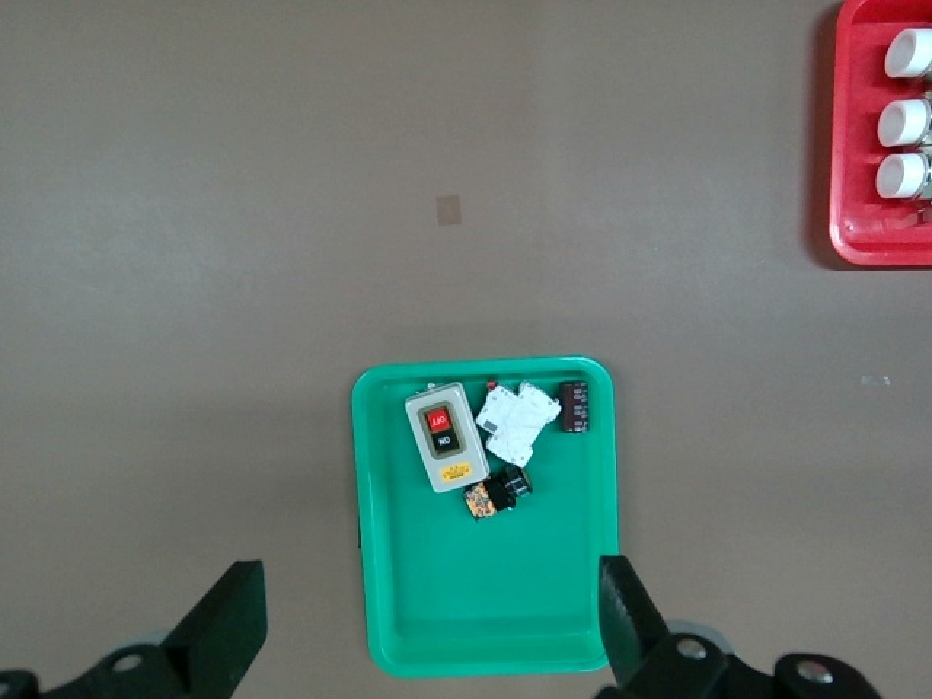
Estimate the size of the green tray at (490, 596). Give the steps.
Actual size ≈ 32.8 cm
Edge pixels: (480, 360), (495, 672)
Size in pixels = √((495 - 480)² + (672 - 360)²) = 312 px
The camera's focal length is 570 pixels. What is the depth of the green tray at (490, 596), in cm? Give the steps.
Depth = focal length · actual size / size in pixels = 570 · 32.8 / 312 = 59.9 cm
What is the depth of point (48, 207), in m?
0.591
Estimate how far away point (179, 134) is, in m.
0.580
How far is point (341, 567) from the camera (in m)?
0.613
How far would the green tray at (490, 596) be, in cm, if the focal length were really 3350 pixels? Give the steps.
Depth = focal length · actual size / size in pixels = 3350 · 32.8 / 312 = 352.2 cm
